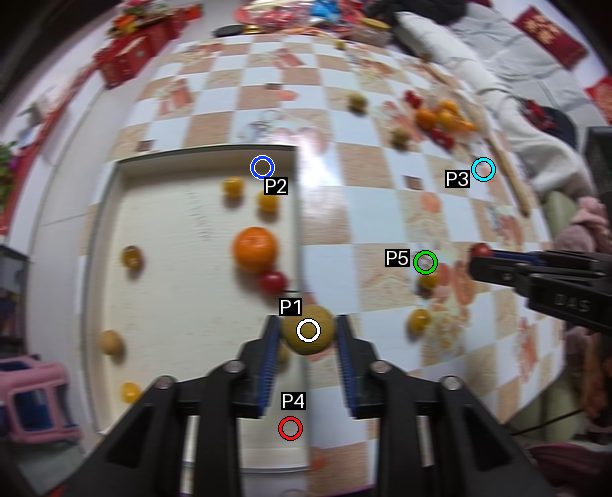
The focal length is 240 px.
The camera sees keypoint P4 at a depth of 0.173 m.
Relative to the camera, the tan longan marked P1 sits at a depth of 0.106 m.
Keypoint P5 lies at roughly 0.234 m from the camera.
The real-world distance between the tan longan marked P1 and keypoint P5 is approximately 0.183 m.
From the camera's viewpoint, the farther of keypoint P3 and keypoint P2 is keypoint P3.
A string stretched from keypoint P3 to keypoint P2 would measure 0.354 m.
